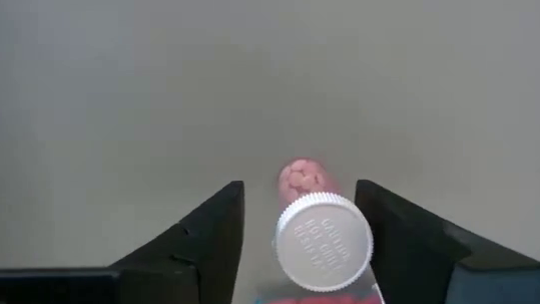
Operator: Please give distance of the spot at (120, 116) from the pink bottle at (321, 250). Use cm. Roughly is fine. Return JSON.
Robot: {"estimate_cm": 11}
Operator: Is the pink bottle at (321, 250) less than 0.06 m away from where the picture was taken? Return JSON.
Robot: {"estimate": false}
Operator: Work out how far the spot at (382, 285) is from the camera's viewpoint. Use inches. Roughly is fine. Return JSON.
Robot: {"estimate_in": 4}
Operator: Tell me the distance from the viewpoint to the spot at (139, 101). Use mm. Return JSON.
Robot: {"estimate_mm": 146}
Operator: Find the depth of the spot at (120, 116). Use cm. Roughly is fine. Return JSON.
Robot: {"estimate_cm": 15}
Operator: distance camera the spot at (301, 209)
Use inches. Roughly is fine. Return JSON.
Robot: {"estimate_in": 3}
